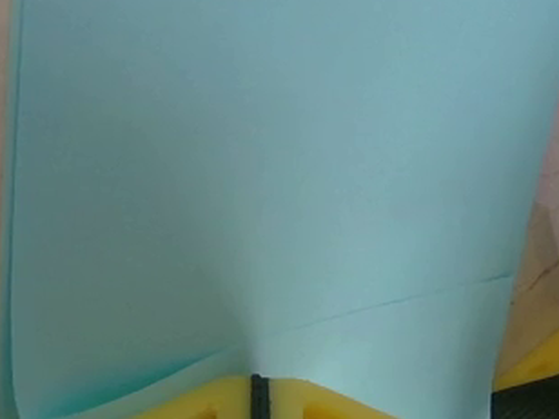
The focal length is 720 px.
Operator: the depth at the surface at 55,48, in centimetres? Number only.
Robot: 6.4
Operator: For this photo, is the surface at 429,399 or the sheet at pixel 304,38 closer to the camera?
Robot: sheet at pixel 304,38
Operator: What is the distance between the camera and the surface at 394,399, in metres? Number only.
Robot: 0.122
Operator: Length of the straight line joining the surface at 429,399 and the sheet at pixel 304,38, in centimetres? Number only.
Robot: 7.5
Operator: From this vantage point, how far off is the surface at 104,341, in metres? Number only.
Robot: 0.079
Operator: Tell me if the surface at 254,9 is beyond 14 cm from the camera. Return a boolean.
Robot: False
